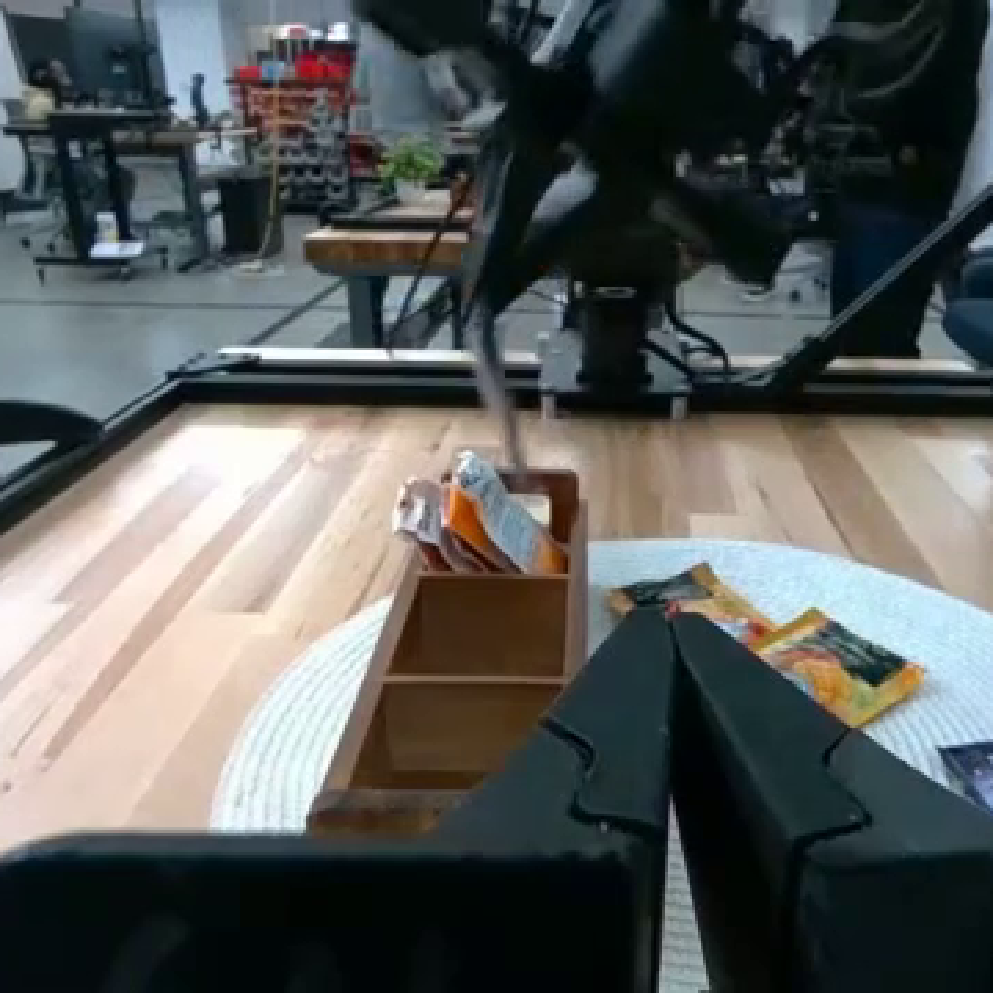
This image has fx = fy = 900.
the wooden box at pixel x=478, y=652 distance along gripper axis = 23.9 centimetres
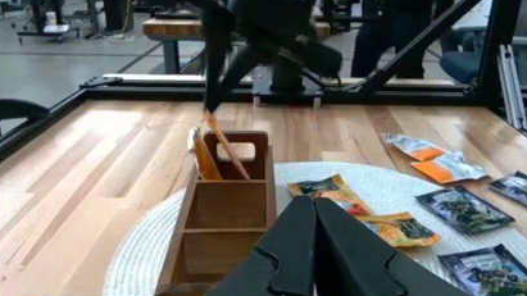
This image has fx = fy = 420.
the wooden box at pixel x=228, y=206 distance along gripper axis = 24.2 centimetres
